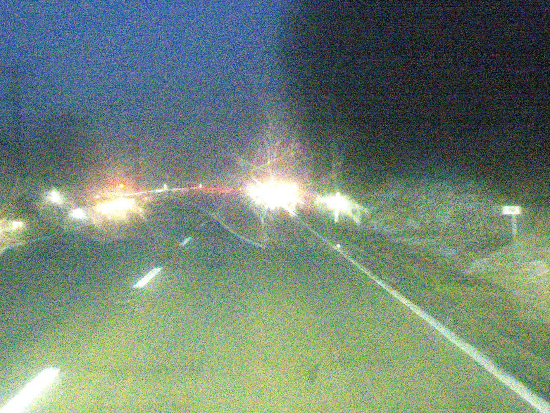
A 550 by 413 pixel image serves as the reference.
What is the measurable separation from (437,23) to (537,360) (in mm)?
29408

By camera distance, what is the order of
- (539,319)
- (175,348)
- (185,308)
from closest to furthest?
(175,348), (539,319), (185,308)

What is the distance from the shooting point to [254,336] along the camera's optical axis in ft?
41.7

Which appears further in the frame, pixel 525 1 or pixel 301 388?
pixel 525 1

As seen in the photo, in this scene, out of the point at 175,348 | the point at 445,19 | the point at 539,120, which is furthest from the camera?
the point at 445,19

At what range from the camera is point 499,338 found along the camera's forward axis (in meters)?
12.9

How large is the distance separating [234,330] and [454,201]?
23344mm

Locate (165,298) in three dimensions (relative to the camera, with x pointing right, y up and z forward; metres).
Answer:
(-1.41, -1.18, 17.13)

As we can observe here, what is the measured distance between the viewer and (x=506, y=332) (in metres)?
12.1

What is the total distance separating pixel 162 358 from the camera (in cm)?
1138

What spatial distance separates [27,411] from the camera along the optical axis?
858 cm

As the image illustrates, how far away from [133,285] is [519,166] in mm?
18455

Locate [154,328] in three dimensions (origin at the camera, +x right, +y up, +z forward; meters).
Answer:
(-1.21, -1.22, 13.31)

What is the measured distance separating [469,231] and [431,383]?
20.2m

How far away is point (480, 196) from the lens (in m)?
35.0

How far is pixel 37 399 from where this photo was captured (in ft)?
29.6

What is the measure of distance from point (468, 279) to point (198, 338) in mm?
6202

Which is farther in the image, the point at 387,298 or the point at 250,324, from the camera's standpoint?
the point at 387,298

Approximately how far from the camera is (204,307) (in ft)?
51.2

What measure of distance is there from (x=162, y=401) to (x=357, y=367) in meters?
2.14

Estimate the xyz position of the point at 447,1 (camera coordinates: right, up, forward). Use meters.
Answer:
(5.01, 5.89, 38.51)

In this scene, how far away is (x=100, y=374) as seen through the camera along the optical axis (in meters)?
10.4

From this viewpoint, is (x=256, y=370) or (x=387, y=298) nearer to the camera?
(x=256, y=370)
